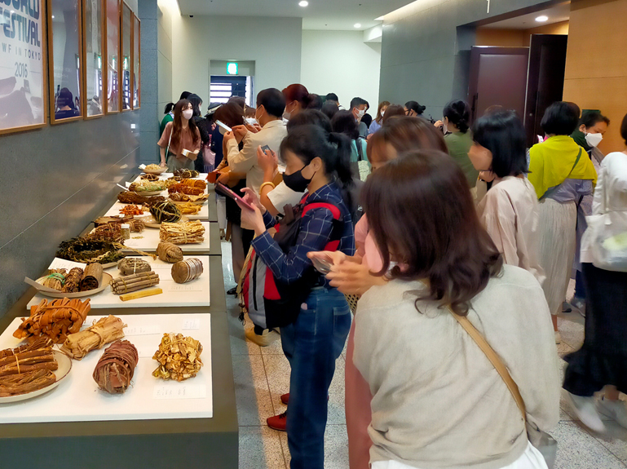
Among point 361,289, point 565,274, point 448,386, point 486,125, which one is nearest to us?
point 448,386

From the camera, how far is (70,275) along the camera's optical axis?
2041 millimetres

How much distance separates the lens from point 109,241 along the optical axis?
2590 mm

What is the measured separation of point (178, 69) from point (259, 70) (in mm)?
1991

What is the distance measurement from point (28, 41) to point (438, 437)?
1.87 meters

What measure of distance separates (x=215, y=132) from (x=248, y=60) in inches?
343

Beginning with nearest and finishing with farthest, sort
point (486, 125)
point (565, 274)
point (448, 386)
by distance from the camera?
1. point (448, 386)
2. point (486, 125)
3. point (565, 274)

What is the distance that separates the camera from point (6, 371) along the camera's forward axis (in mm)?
1376

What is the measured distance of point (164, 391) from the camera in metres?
1.41

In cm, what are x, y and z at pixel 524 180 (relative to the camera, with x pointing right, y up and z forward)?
(94, 24, 252)

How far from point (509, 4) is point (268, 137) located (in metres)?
5.92

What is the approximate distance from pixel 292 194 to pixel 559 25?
8.25 metres

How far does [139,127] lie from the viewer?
6.82m

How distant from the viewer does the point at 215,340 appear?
5.64 ft

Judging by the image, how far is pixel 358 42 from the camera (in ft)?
53.8

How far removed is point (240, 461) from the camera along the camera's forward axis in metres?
2.44

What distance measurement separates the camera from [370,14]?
1271cm

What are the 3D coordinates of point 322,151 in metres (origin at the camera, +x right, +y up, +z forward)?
(0.03, 0.30, 2.04)

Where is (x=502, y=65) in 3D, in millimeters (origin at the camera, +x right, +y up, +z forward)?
(3038, 2711, 9094)

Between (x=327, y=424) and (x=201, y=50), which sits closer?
(x=327, y=424)

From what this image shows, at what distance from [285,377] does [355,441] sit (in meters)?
1.78

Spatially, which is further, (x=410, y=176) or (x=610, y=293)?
(x=610, y=293)
